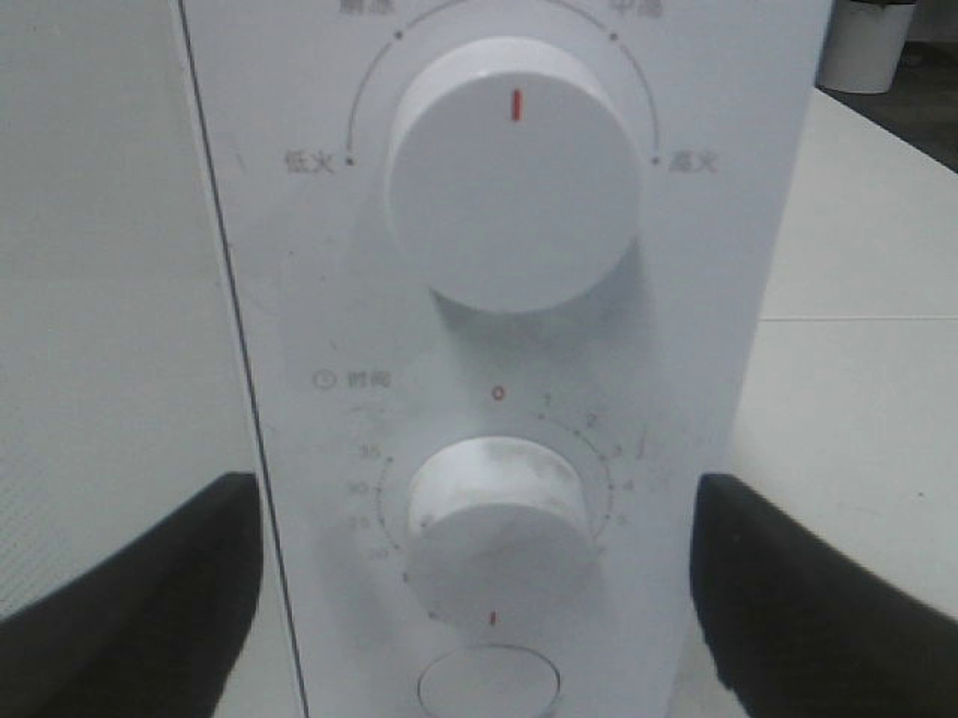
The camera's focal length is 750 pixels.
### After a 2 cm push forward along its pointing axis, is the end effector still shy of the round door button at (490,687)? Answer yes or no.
Yes.

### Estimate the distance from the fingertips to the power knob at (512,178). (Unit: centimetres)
approx 5.5 cm

